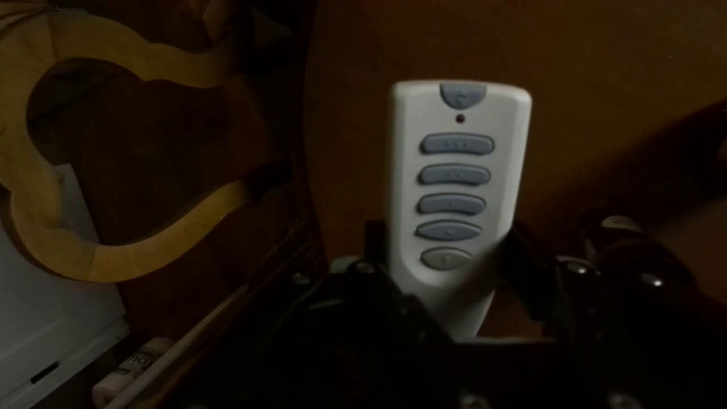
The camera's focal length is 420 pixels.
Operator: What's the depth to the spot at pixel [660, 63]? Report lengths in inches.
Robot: It's about 12.0 inches away.
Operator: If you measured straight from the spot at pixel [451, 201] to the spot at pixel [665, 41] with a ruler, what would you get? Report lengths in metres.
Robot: It comes to 0.271 metres.
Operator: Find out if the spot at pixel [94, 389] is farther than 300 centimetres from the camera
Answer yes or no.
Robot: No.
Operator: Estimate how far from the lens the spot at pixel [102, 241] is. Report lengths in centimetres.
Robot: That's 152.4 centimetres.
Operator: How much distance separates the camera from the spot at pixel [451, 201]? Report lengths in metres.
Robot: It's roughly 0.141 metres from the lens.
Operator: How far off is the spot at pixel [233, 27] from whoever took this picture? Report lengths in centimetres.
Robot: Estimated at 46.5 centimetres.
